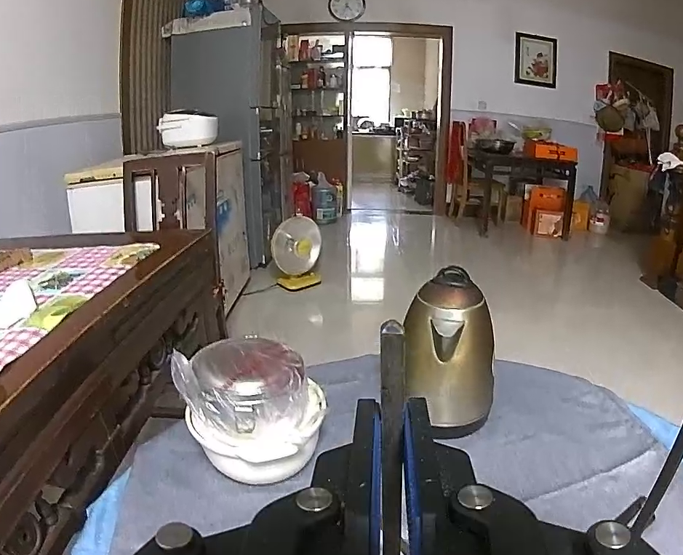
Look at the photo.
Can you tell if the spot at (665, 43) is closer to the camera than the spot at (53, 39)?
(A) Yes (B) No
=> (B)
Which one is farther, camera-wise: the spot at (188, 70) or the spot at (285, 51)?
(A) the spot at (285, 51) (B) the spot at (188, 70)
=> (A)
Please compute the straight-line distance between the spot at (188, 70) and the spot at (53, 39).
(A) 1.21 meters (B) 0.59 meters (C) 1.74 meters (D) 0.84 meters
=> (A)
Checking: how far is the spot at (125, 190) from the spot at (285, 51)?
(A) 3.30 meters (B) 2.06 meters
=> (A)
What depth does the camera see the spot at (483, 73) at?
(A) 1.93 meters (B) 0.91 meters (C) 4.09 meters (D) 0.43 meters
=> (C)
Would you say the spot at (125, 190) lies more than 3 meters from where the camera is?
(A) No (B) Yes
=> (A)
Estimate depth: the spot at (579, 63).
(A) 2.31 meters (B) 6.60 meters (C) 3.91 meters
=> (C)
